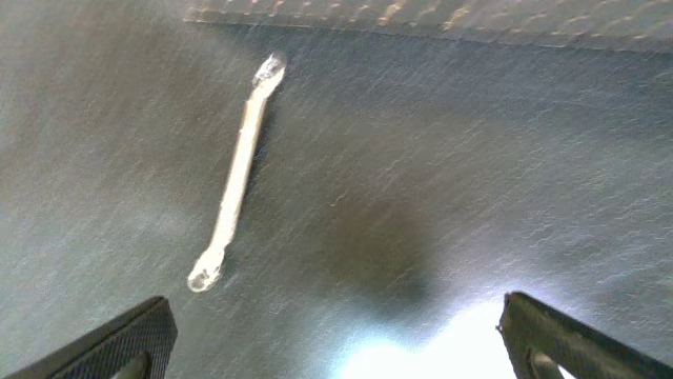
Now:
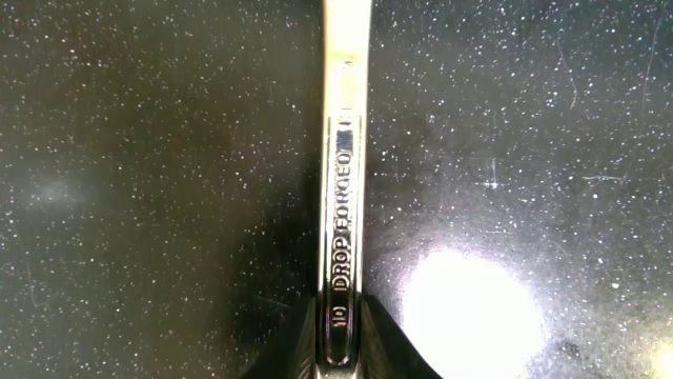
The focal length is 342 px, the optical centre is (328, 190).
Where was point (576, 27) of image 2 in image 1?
[333, 103]
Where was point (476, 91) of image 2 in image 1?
[293, 127]
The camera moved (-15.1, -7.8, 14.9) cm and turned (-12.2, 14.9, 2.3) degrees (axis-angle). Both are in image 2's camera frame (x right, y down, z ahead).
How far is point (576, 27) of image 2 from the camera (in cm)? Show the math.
Match in image 1: (333, 103)
Lens distortion: small
Without the rotation = (333, 103) rotated by (12.2, -14.9, -2.3) degrees = (233, 16)
Disparity in x = 233 - 576 = -343 px
Pixels from centre = 233 - 328 = -95 px
Depth = (focal length * move right - pixels from centre * move ahead) / disparity = (342 * (-15.1) - (-95) * 14.9) / (-343) = (-5164.2 - (-1415.5)) / (-343) = -3748.7 / (-343) = 10.9 cm
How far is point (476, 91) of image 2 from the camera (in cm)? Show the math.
Match in image 1: (293, 127)
Lens distortion: small
Without the rotation = (293, 127) rotated by (12.2, -14.9, -2.3) degrees = (188, 43)
Disparity in x = 188 - 476 = -288 px
Pixels from centre = 188 - 328 = -140 px
Depth = (focal length * move right - pixels from centre * move ahead) / disparity = (342 * (-15.1) - (-140) * 14.9) / (-288) = (-5164.2 - (-2086)) / (-288) = -3078.2 / (-288) = 10.7 cm
